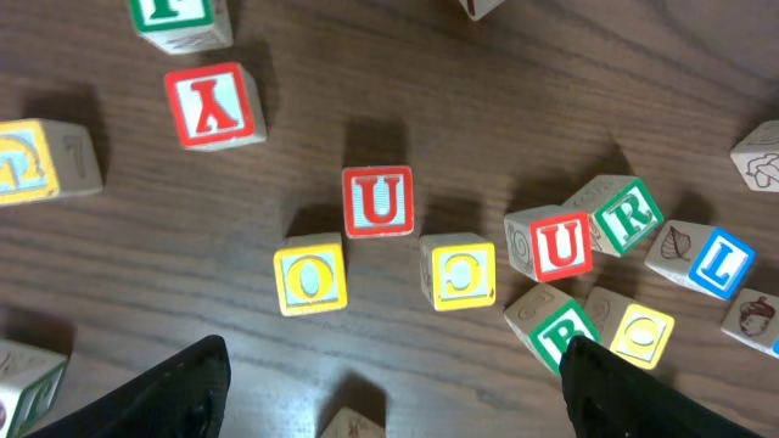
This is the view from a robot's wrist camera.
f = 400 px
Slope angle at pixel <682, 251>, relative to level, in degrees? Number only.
90

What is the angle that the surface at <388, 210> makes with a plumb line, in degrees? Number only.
89

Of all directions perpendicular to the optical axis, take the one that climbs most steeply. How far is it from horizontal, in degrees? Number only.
10

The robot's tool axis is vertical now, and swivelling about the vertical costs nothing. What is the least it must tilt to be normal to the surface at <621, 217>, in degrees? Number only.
1

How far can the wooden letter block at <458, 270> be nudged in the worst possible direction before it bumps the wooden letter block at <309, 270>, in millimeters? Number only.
38

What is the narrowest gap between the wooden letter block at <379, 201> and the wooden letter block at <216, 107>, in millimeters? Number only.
37

